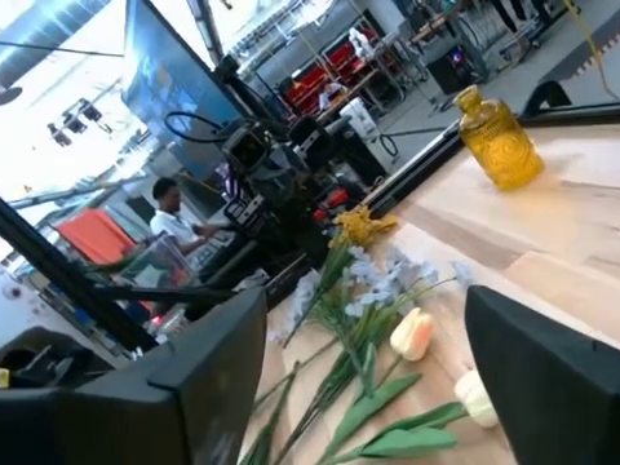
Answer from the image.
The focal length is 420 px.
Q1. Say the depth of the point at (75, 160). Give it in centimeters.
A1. 412.5 centimeters

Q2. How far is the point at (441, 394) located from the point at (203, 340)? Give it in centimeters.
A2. 29.2 centimeters

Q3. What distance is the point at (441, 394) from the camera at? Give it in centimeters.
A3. 31.7 centimeters

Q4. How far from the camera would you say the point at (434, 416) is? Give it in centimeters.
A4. 30.3 centimeters

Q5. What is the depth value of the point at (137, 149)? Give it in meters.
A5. 4.260 meters

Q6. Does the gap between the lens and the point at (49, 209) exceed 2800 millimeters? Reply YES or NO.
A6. YES

